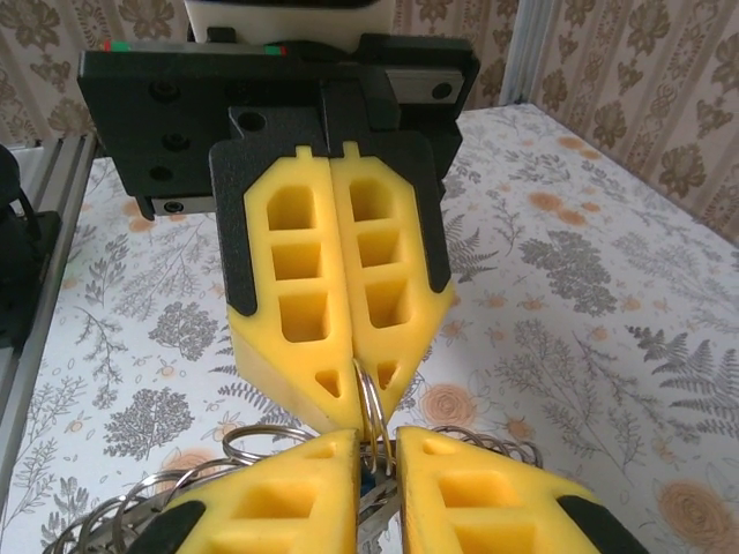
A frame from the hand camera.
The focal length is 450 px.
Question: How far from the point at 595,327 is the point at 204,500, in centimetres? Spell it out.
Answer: forty-two centimetres

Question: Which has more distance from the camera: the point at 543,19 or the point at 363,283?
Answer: the point at 543,19

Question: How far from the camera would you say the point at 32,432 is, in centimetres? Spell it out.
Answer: thirty-three centimetres

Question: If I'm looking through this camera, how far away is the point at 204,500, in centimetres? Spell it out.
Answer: six centimetres

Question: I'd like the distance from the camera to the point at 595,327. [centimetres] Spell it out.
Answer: forty-one centimetres

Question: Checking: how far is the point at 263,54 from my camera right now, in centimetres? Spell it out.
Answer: eleven centimetres

